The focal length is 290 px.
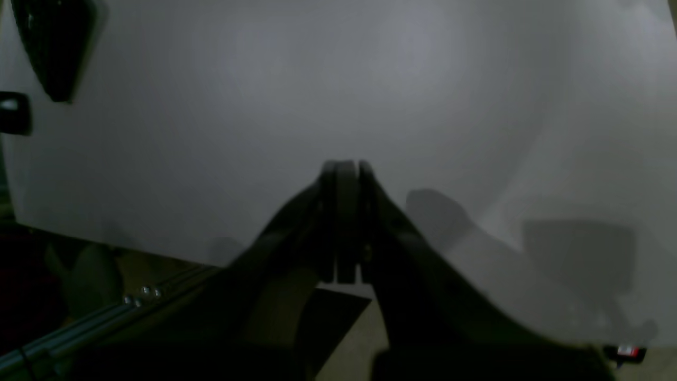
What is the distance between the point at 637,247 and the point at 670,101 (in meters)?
0.075

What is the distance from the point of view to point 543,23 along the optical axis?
0.460 ft

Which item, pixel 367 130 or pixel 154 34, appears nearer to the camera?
pixel 367 130

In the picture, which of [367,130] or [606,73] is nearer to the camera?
[606,73]

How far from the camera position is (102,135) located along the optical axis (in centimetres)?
37.0

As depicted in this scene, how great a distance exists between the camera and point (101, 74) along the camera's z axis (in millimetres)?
342

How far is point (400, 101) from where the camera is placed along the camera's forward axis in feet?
0.613

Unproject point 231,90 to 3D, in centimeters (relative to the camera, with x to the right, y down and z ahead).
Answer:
(-9.9, -9.1, 25.2)

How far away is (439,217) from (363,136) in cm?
7.8

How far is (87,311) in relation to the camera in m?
0.816

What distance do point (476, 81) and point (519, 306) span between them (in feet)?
0.477

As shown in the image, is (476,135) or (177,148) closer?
(476,135)

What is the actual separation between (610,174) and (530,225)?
4.6 centimetres

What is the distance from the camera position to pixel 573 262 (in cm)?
16.6

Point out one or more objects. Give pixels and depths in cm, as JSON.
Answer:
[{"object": "metal rail", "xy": [80, 328], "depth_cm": 37.1}]

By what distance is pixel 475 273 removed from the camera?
195 millimetres

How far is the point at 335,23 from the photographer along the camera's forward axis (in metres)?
0.192

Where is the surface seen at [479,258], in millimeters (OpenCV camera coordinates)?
(90, 43, 191)
